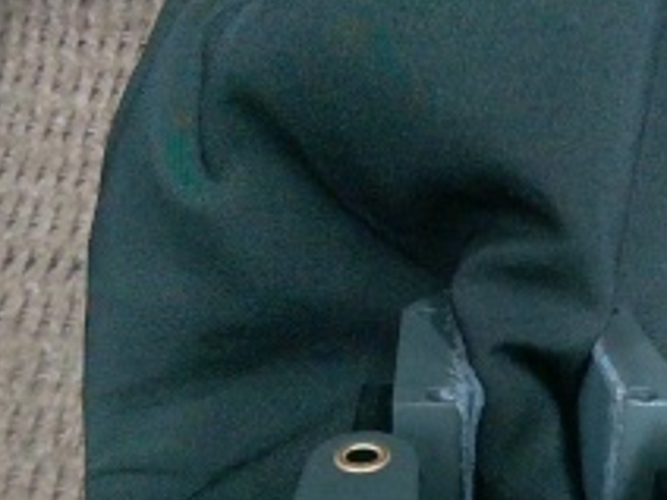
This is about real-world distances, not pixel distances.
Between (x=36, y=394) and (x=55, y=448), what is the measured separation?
28mm

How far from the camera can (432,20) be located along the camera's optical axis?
8.6 centimetres

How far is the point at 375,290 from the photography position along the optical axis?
10.4 centimetres

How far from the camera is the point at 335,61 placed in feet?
0.288

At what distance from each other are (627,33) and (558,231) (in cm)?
2.7

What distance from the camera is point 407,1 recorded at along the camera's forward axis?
87mm

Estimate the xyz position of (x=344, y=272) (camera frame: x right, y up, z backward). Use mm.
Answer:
(2, -3, -103)

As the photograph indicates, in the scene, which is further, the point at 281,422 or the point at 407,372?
the point at 281,422

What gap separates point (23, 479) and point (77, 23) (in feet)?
0.788

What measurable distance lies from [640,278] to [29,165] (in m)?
0.348

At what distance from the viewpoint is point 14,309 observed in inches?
14.36

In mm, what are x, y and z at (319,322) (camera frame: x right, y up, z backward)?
(-2, -11, -107)

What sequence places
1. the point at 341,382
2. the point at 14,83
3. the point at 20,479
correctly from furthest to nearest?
the point at 14,83, the point at 20,479, the point at 341,382

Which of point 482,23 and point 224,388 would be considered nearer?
point 482,23

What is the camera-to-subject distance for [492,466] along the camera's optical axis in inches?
3.09

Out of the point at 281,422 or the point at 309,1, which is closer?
the point at 309,1

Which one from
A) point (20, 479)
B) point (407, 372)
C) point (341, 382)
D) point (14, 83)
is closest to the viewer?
point (407, 372)

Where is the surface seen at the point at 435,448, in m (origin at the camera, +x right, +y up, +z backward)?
(0.011, -0.022, -0.074)

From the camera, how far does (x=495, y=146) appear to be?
0.271 feet

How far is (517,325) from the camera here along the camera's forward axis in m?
0.082

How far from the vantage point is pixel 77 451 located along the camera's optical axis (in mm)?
338

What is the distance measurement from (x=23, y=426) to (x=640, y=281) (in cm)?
31.6

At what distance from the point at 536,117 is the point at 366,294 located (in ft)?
0.123
